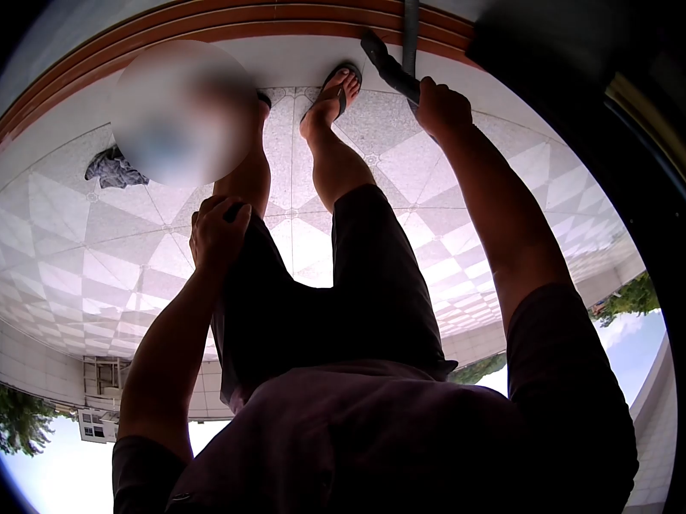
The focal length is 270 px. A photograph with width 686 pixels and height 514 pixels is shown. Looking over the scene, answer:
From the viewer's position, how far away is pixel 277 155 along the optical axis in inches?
34.22

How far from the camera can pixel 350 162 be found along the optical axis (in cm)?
56.7

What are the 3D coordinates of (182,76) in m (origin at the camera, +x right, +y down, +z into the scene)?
(-0.654, -0.726, 0.723)

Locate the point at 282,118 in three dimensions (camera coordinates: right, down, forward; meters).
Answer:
(-0.198, -0.441, 0.746)

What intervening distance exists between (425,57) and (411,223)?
946 millimetres

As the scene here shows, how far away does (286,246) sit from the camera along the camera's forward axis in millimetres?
1383

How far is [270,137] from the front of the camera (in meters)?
0.79

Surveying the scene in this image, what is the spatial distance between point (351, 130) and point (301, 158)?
20.2 cm

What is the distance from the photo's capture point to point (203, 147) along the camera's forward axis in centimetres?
82.5

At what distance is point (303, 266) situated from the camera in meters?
1.61

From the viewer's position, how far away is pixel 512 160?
109.8cm

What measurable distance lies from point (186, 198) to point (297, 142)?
50.5 cm

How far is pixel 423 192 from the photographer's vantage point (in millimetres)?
1162

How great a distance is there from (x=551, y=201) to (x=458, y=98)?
1.74 metres

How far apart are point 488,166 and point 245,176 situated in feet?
1.49

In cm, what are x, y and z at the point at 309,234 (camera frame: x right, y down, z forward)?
(-17.0, -11.4, 132.7)

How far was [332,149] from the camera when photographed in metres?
0.59

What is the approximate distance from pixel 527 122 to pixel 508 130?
0.376ft
